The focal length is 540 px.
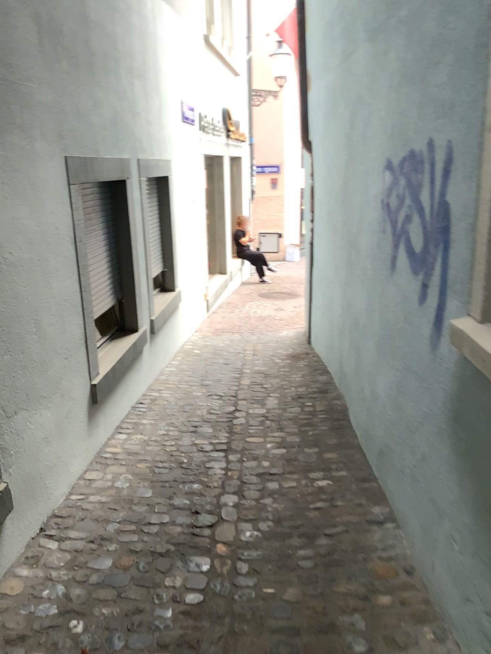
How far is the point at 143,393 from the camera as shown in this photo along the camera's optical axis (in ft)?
14.5

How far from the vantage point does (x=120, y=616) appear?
2086 mm

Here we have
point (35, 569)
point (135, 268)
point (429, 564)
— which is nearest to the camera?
point (429, 564)

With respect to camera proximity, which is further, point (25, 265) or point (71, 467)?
point (71, 467)

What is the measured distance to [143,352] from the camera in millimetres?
4430

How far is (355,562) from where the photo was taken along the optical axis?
236 cm

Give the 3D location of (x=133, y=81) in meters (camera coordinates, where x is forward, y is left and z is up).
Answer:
(4.14, 0.85, 1.82)

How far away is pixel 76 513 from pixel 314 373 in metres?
2.74

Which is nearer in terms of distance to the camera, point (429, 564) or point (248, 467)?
point (429, 564)

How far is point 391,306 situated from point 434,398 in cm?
75

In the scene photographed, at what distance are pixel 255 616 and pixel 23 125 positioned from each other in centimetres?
229

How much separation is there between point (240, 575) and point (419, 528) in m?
0.78

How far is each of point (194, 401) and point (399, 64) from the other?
9.21 feet

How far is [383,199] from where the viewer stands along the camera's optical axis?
9.43 feet

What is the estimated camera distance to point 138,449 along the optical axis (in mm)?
3445

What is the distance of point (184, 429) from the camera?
12.4ft

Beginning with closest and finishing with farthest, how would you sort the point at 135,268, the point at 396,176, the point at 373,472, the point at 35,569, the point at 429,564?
the point at 429,564 → the point at 35,569 → the point at 396,176 → the point at 373,472 → the point at 135,268

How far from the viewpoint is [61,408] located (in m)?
2.82

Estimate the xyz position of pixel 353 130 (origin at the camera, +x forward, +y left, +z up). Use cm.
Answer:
(358, -72, 125)

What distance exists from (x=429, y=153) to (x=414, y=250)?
439 mm

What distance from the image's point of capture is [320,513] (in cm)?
272

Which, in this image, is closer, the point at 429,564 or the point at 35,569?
the point at 429,564

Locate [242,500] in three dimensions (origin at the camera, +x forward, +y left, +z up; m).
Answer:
(2.86, 0.01, -0.96)
